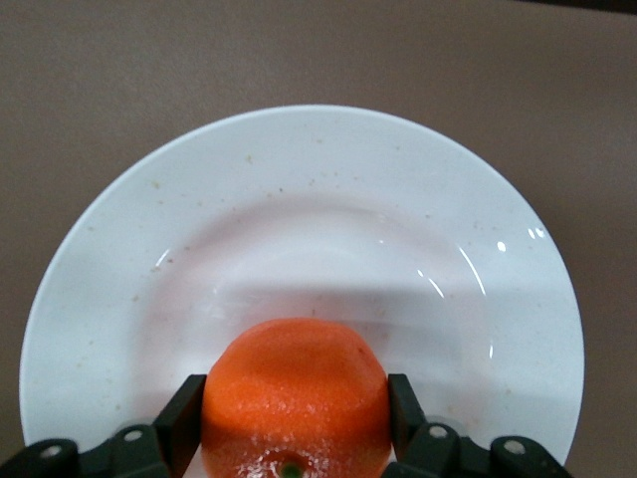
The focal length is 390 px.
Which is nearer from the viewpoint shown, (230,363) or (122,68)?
(230,363)

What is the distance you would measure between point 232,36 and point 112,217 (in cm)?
9.0

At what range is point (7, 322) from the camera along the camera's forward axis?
0.535 feet

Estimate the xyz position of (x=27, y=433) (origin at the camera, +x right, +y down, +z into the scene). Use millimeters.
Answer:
(-112, 72, 146)

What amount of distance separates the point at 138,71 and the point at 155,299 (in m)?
0.096

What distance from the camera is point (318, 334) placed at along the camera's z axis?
0.141 m

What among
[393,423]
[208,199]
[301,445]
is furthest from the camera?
[208,199]

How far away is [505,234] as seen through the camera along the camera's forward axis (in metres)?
0.156

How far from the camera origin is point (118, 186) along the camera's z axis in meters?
0.143

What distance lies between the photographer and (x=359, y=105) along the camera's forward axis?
0.169 meters

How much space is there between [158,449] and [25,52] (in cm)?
16.1

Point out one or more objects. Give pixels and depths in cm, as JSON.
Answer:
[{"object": "orange", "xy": [294, 393], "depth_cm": 12.0}]

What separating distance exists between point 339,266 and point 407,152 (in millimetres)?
56

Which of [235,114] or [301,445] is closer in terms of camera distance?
[301,445]

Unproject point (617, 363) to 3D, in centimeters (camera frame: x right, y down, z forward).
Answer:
(15.3, 6.2, 19.8)

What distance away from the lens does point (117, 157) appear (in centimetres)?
16.2

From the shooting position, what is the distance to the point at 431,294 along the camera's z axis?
0.579ft

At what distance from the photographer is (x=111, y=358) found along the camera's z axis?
0.157 metres
